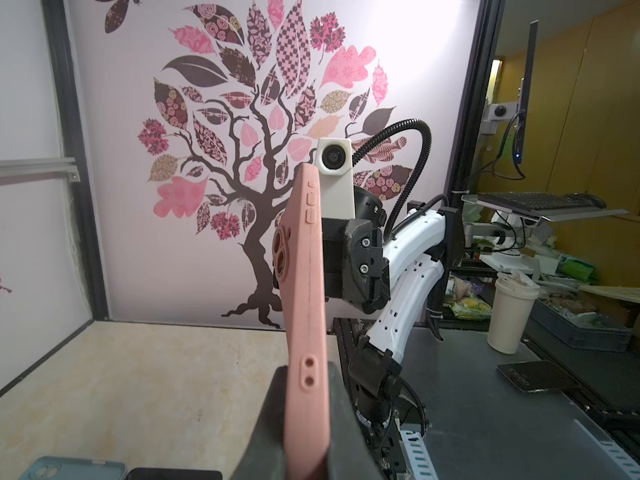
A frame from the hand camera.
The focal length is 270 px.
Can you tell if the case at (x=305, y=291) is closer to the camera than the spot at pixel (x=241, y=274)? yes
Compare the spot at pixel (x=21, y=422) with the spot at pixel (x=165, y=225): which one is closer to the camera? The spot at pixel (x=21, y=422) is closer.
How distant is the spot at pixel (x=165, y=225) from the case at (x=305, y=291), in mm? About 828 millimetres apart.
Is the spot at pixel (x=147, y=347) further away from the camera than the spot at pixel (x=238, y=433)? yes
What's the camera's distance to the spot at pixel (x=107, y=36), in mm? Estimated at 641 millimetres.
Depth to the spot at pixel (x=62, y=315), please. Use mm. It's about 698 millimetres away.
